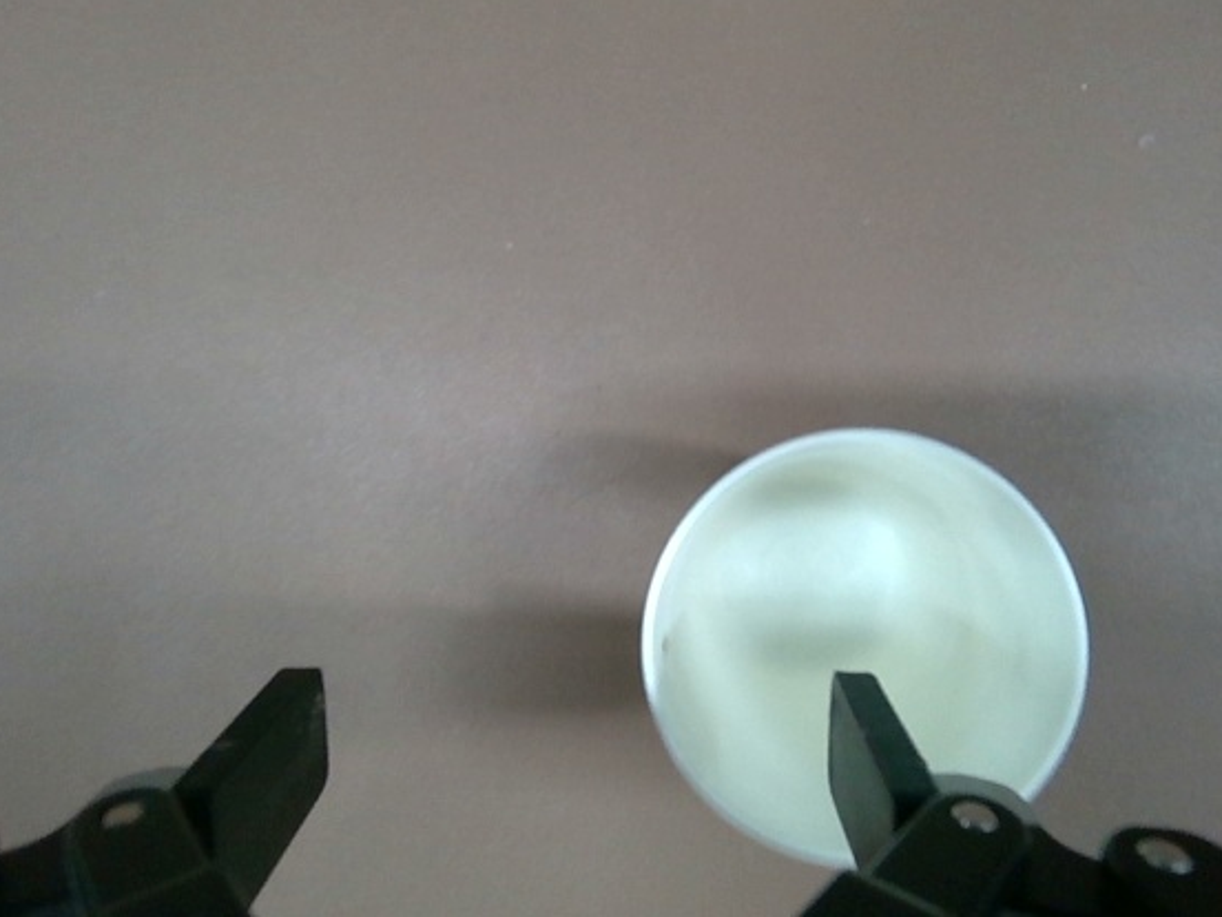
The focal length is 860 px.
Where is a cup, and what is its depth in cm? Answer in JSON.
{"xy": [877, 552], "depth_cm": 22.5}
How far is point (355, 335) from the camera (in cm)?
24.6
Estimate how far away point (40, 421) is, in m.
0.252
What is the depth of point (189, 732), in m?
0.244
